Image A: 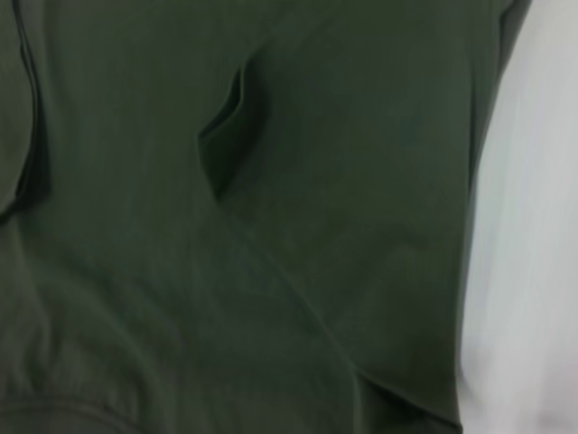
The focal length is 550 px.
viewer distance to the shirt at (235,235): 298 mm
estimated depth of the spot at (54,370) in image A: 336 mm
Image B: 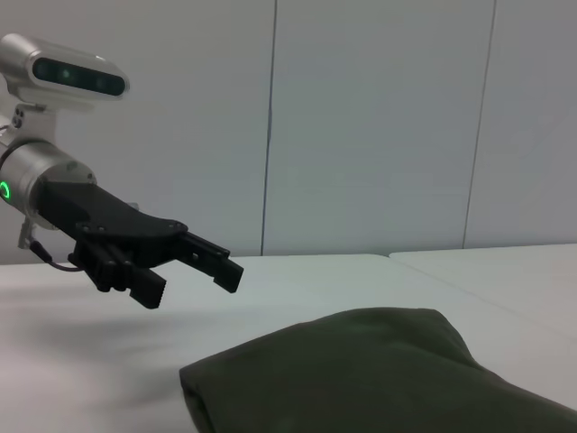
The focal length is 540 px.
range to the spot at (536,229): 1066 mm
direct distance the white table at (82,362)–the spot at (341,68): 585 mm
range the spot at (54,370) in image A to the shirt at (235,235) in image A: 146 mm
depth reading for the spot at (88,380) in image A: 325 mm
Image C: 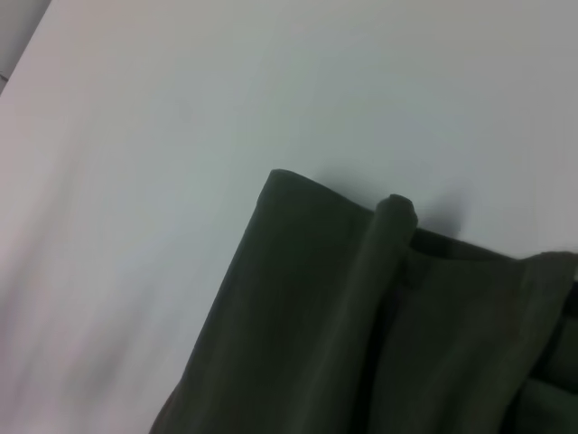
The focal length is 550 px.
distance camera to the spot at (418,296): 236 mm
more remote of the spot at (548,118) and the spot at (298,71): the spot at (298,71)
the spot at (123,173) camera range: 427 mm
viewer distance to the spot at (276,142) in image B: 834 mm
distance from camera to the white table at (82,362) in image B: 444 mm
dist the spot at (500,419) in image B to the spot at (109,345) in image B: 321 mm
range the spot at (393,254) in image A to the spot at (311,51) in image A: 121 mm
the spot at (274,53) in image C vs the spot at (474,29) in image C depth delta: 87 mm
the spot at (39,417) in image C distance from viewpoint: 383 mm
